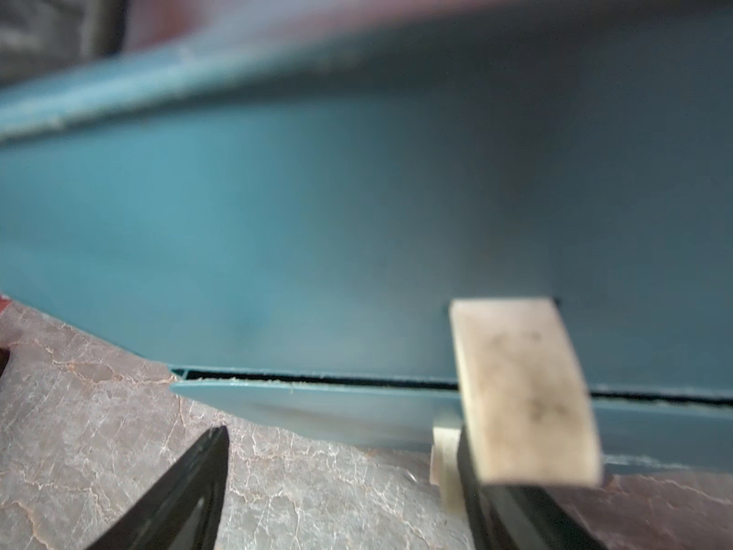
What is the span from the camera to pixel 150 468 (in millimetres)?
225

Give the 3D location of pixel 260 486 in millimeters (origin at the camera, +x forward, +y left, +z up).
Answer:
(208, 74, -136)

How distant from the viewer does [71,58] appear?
4.0 cm

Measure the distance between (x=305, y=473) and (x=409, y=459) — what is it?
71 mm

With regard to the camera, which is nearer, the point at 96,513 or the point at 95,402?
the point at 96,513

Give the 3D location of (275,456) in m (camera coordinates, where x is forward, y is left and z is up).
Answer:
(0.217, 0.066, -0.121)

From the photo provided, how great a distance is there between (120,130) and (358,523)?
0.734ft

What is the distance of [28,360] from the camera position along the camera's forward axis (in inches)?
11.79

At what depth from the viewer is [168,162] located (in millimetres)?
36

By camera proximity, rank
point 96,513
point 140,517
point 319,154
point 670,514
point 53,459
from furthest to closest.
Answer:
point 53,459 → point 96,513 → point 670,514 → point 140,517 → point 319,154

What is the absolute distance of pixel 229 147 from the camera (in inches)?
1.37

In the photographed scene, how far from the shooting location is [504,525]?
7.3cm

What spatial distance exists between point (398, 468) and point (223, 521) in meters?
0.12

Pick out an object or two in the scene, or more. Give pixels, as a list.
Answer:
- drawer [308,410]

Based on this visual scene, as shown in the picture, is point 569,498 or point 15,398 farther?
point 15,398

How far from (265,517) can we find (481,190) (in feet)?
0.79

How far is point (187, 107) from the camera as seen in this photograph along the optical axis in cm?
3.2

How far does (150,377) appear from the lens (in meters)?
0.27
